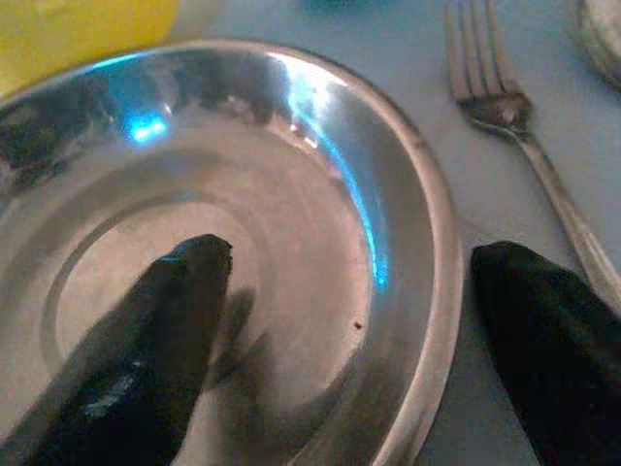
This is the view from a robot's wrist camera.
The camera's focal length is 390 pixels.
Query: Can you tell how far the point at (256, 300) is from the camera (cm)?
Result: 10.9
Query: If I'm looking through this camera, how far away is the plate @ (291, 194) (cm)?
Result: 12.6
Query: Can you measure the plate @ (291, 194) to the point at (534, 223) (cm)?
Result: 7.0
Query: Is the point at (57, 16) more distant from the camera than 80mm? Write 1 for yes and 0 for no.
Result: 1
